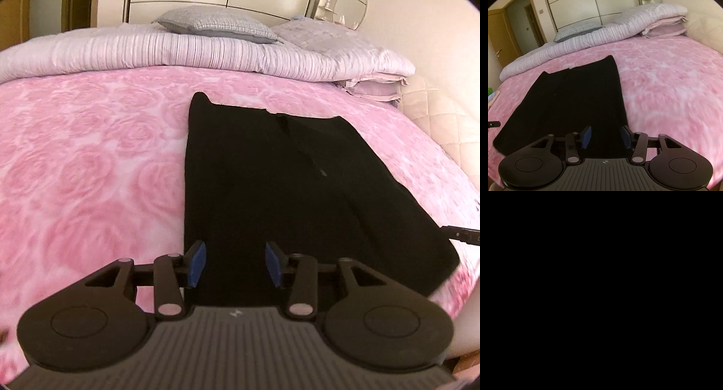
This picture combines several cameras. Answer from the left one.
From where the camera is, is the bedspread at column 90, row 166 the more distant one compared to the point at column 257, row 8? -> no
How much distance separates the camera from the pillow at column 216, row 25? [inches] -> 23.7 in
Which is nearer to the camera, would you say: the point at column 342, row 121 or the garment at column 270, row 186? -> the garment at column 270, row 186
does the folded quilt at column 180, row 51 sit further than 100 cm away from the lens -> no
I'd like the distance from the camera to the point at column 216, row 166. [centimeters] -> 30.1 cm
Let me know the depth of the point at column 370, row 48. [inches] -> 28.4 in
